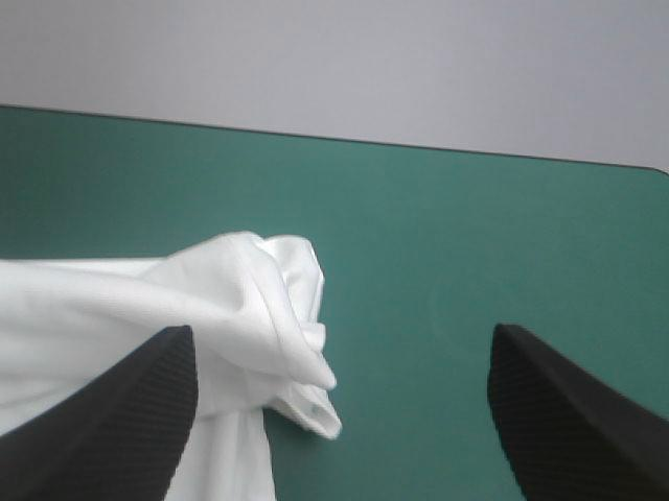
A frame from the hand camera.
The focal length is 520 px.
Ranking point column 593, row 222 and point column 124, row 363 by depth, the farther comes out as point column 593, row 222.
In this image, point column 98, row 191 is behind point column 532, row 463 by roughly 222 millimetres.
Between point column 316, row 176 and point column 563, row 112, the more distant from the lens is point column 563, row 112.
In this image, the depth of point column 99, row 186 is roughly 323 millimetres.
